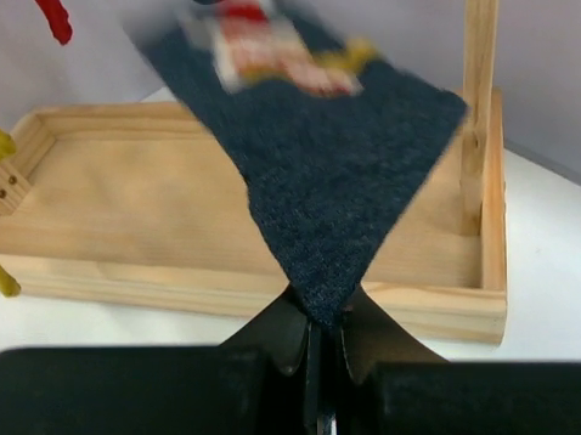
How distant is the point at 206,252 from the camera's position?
1.512ft

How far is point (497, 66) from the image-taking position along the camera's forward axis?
0.461 metres

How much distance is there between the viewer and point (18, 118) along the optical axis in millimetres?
629

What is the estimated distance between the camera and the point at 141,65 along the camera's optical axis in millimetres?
683

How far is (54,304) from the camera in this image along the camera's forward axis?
475mm

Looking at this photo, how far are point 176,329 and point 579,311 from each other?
0.323 m

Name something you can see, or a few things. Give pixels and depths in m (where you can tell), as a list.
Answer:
- wooden stand tray (171, 191): 0.529 m
- dark navy fabric sock (342, 169)

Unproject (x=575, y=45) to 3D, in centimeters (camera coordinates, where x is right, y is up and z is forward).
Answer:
(24.3, 14.7, 38.2)

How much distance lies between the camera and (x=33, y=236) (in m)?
0.540

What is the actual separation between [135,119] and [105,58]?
138 mm

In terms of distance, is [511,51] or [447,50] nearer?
[511,51]

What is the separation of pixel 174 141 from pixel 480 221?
14.70 inches

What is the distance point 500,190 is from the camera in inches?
13.99

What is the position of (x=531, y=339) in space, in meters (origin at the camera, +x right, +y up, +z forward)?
(0.175, -0.088, 0.333)

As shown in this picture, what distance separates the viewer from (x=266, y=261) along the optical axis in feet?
1.429

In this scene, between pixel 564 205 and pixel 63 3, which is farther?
pixel 63 3

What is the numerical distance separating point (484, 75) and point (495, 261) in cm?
12.9
